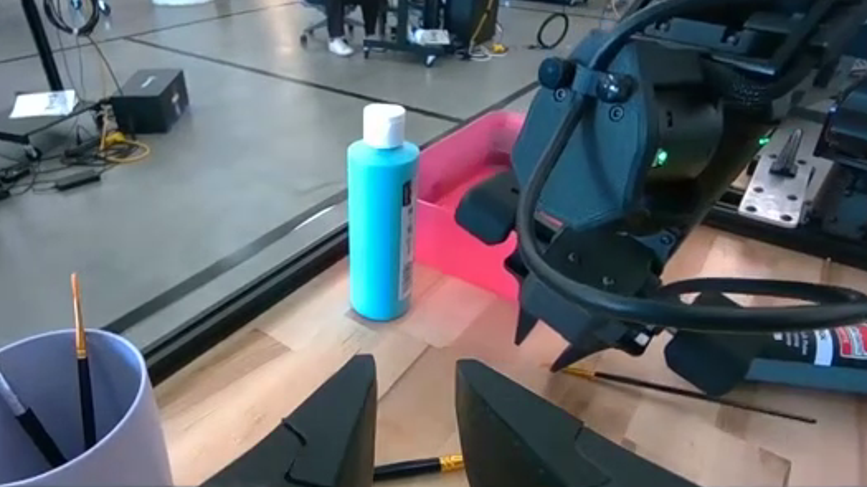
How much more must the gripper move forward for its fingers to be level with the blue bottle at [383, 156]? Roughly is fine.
27 centimetres
